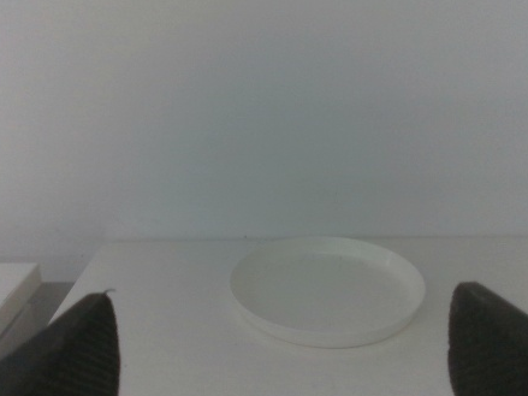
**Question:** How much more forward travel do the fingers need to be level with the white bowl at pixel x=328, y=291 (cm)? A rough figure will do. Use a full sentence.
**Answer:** Counting only the direction the gripper points, the white bowl is ahead of the jaw tips by 36 cm.

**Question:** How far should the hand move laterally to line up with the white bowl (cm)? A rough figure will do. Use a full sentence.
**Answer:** The left/right gap between the gripper fingers and the white bowl measures 6 cm to the right.

